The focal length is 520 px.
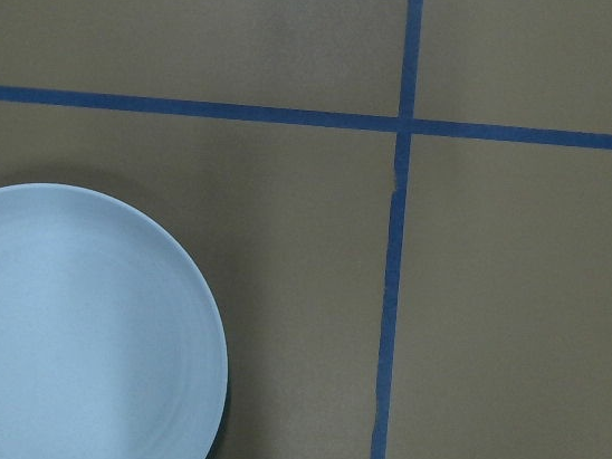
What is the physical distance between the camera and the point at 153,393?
343mm

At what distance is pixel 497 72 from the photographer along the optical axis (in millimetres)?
344

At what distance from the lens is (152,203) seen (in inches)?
13.59

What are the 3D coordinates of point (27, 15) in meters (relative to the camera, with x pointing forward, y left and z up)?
(0.340, 0.186, 0.143)

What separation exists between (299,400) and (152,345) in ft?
0.342

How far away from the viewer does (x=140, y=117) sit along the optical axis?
0.343 meters

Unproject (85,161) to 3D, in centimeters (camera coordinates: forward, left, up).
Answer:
(34.4, 14.7, 4.5)

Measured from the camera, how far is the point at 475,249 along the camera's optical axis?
34.7 cm

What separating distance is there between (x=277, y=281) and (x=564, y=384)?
20.6 centimetres

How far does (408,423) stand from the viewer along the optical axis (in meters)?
0.349

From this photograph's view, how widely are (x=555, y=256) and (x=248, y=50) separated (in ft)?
0.814

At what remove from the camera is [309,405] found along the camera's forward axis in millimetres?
349

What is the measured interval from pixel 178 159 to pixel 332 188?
0.105 meters

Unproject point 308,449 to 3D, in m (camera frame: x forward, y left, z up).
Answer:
(0.349, -0.002, -0.147)

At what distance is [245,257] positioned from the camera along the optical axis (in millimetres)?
346

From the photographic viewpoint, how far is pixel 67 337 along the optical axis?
342mm

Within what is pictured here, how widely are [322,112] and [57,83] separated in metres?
0.177
